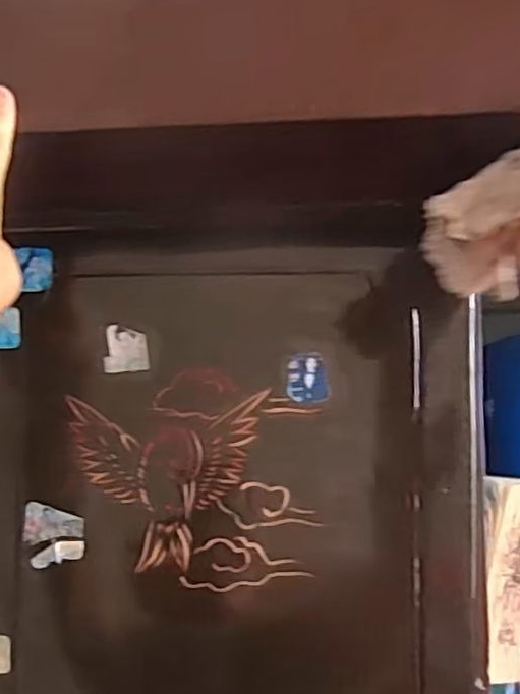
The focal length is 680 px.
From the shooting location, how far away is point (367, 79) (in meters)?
0.40

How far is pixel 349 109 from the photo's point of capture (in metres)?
0.40

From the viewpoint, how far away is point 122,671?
683 millimetres

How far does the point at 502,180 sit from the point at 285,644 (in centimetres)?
59.2

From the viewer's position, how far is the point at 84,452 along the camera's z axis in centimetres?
42.7

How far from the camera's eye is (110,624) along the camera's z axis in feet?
2.27

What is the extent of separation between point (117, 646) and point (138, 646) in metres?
0.03

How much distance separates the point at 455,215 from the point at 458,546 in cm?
21.7

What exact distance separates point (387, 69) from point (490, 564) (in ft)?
1.05

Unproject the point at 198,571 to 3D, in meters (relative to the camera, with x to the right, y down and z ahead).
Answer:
(-0.039, 0.144, 0.414)

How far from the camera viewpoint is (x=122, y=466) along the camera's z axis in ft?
1.39

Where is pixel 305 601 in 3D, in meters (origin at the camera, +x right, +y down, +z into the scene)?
(0.052, 0.303, 0.779)

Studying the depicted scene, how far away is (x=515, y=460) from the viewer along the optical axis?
0.59m

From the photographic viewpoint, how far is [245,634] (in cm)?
75.3

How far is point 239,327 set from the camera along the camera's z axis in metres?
0.60

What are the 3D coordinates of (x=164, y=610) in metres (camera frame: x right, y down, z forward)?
(-0.109, 0.301, 0.729)

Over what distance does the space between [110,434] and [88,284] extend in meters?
0.17
